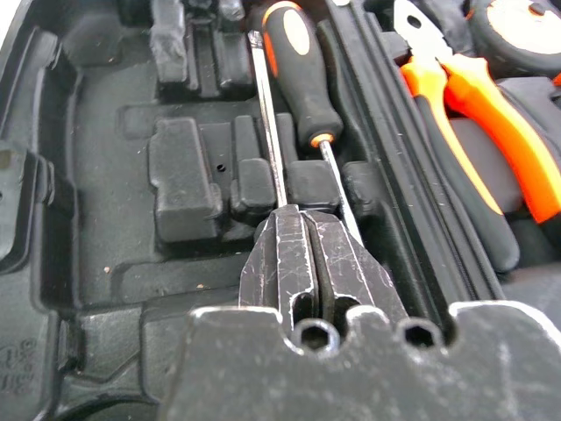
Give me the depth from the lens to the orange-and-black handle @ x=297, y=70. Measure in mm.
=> 153
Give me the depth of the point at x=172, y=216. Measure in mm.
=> 116
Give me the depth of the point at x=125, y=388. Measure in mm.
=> 100
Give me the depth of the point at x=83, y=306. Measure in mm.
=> 114
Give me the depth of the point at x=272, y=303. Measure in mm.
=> 63
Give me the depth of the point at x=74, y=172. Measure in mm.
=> 134
